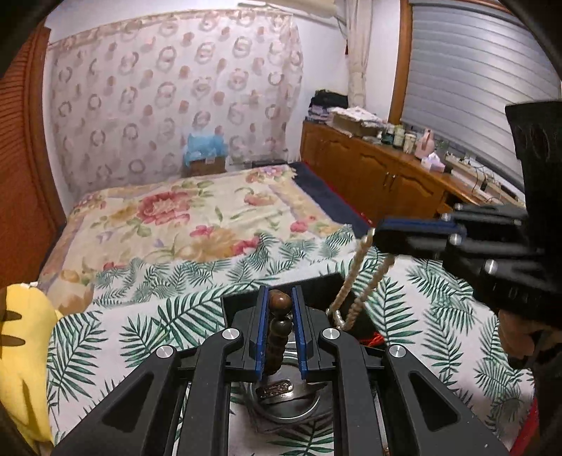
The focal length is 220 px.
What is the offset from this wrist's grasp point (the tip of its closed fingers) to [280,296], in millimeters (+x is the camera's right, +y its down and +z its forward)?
(0, -4, -18)

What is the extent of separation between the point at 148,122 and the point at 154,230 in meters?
1.224

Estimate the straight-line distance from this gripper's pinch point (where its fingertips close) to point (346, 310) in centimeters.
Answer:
11.8

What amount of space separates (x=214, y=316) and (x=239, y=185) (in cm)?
97.7

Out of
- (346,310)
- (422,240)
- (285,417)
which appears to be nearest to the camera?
(422,240)

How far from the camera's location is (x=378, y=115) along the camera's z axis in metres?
1.597

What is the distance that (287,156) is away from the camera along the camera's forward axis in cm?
211.4

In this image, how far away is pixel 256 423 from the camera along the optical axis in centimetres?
13.9

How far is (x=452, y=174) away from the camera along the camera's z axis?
1140 mm

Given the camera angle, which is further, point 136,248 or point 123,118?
point 123,118

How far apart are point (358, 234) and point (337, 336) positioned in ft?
2.752

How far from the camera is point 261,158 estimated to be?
198.7cm

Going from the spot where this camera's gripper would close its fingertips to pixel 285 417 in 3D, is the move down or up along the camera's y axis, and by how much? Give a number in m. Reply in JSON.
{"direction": "down", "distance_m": 0.127}

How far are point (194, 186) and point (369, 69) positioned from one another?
1901 mm

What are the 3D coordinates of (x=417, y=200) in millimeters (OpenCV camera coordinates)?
(845, -239, 1131)

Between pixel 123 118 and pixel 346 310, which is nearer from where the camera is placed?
pixel 346 310

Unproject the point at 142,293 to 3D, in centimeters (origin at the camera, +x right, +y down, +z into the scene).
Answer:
(-36.7, 14.4, 47.3)

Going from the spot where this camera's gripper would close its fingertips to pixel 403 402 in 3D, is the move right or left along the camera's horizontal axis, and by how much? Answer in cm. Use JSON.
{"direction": "right", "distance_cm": 3.6}

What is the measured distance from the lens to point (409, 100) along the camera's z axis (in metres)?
1.316

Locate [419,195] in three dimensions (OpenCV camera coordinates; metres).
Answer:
(0.848, -0.266, 1.106)

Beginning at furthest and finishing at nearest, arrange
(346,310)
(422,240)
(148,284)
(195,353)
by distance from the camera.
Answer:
(148,284)
(346,310)
(422,240)
(195,353)

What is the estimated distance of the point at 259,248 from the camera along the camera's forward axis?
2.226 feet

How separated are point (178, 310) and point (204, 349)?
0.189m

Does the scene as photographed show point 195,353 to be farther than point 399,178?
No

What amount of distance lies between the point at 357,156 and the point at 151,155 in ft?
5.545

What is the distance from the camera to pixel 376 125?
4.574 feet

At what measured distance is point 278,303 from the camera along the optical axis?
11.0 centimetres
